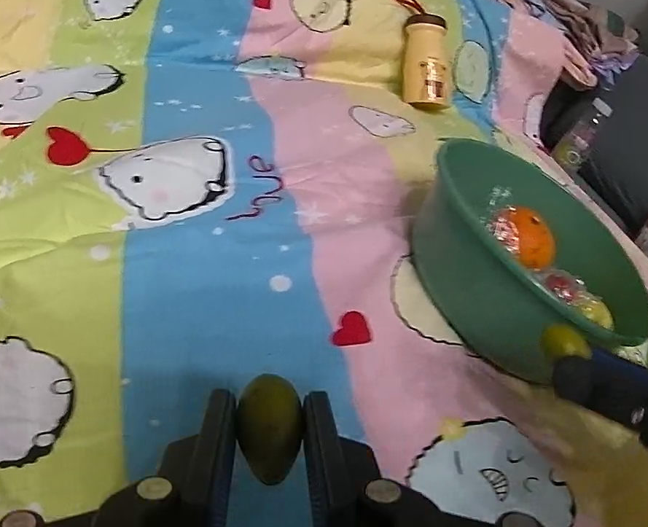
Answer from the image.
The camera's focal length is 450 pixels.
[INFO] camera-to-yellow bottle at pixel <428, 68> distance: 23.0 inches
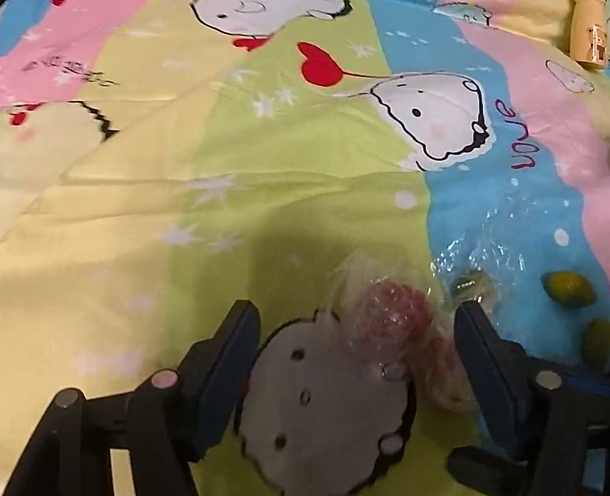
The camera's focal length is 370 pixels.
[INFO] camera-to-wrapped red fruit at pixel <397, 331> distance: 5.0 inches
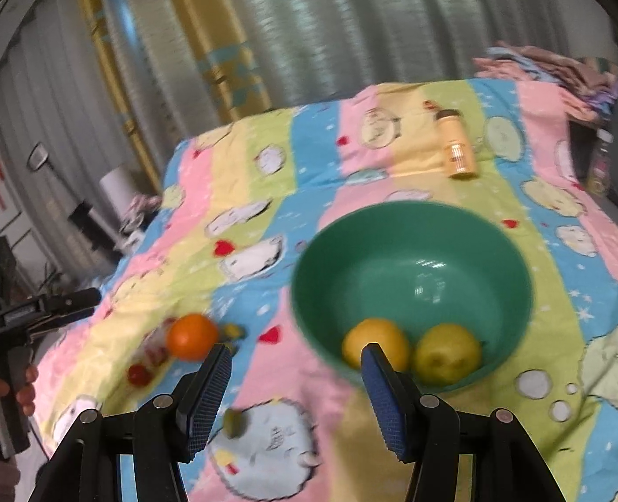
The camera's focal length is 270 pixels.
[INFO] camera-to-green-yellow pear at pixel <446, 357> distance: 6.4 inches
